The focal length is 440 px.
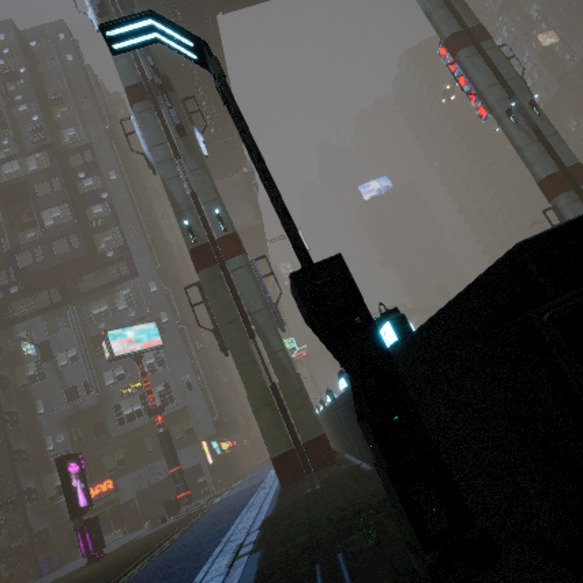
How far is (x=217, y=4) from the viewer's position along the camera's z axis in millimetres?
30057

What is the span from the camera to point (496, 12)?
69945 mm

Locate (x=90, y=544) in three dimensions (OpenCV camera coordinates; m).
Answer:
(-9.90, 12.60, 22.31)

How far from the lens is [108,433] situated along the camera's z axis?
125ft

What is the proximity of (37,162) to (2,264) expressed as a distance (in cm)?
971

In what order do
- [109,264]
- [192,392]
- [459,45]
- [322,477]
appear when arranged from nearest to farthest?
[322,477] → [459,45] → [192,392] → [109,264]

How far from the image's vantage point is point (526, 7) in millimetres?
62293

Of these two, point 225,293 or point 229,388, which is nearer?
point 225,293

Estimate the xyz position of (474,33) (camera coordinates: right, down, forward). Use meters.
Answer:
(9.46, -13.22, 21.86)

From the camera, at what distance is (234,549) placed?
9164 mm

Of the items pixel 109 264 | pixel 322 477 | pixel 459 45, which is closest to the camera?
pixel 322 477

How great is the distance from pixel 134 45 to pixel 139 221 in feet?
124

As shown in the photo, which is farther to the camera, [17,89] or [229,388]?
[229,388]

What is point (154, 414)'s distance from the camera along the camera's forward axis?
27.5 m

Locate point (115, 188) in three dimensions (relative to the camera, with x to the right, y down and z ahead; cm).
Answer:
(-1624, -951, 4176)

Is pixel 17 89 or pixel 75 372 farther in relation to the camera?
pixel 17 89

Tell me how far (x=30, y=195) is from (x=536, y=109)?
1607 inches

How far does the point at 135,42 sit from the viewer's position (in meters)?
5.68

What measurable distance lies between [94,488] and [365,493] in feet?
105

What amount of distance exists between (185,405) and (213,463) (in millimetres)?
6633

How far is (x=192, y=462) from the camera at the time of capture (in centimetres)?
3432

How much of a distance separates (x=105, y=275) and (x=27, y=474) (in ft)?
54.0

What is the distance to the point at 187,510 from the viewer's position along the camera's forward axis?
911 inches
